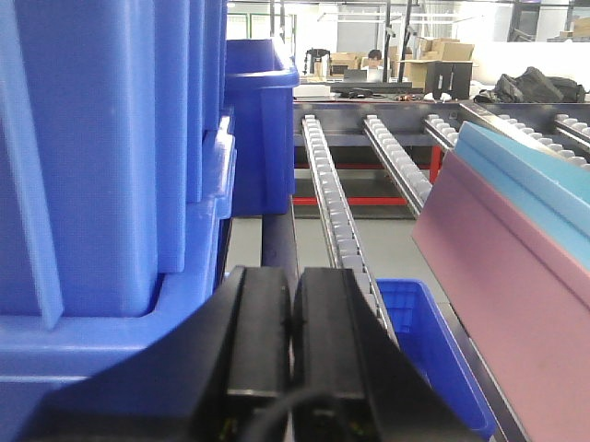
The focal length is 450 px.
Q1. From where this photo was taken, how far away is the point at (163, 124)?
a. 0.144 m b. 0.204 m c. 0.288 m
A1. b

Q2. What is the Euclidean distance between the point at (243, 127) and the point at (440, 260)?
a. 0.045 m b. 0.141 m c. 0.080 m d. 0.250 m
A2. d

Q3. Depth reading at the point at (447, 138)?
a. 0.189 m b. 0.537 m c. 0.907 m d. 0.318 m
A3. c

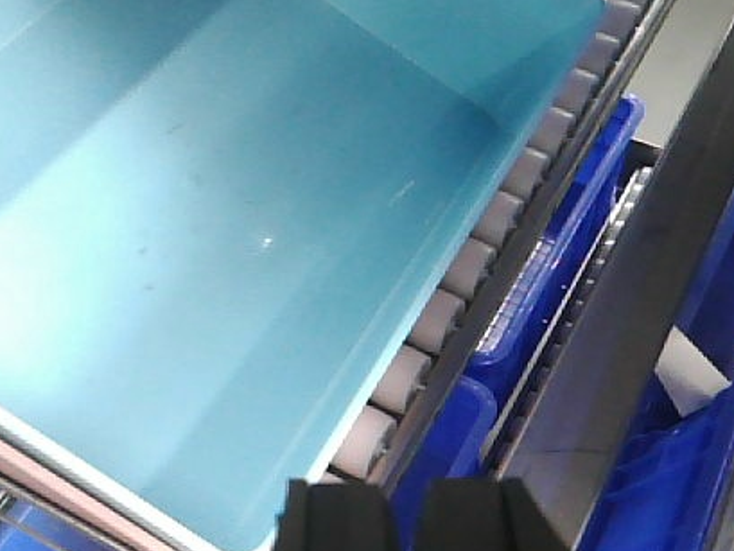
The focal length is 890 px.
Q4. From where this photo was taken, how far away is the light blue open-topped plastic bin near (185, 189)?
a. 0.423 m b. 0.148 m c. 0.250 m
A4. a

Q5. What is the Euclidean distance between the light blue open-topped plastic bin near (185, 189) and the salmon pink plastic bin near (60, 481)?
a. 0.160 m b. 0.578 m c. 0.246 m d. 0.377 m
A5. a

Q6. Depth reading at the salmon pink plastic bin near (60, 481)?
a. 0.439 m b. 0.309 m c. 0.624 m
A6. b

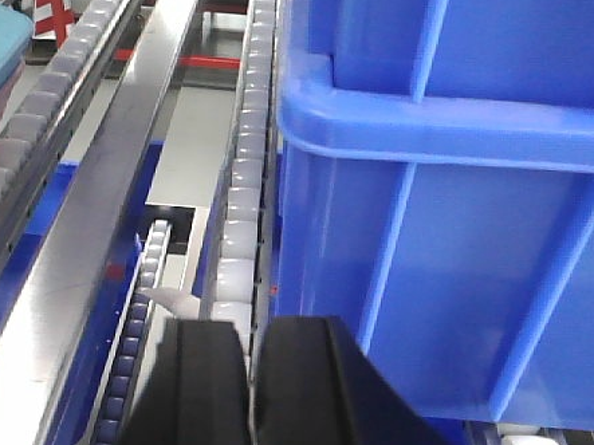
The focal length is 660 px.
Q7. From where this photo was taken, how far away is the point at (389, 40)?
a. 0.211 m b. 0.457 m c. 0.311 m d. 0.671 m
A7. a

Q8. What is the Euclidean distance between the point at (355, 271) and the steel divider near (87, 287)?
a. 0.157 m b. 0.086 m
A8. a

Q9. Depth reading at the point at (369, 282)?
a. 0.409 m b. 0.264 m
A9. b

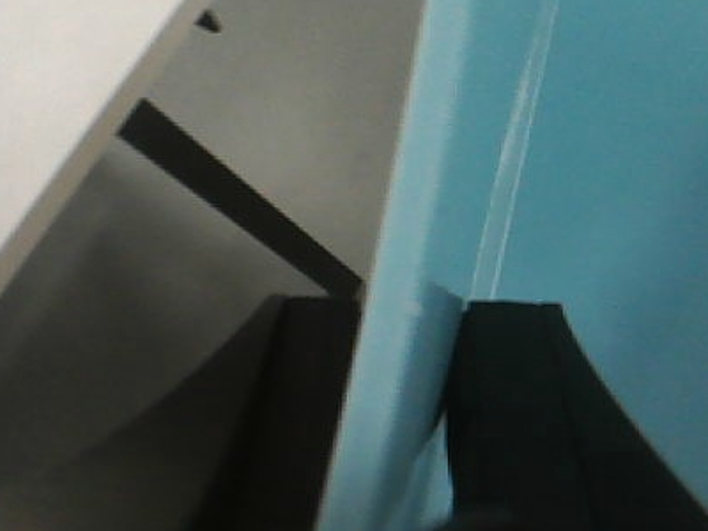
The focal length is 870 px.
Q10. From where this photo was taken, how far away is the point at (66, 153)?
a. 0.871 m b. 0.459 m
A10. b

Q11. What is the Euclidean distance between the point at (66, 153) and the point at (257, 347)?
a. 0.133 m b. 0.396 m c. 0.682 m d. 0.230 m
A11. b

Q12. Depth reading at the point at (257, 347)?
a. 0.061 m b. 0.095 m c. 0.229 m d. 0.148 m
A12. b

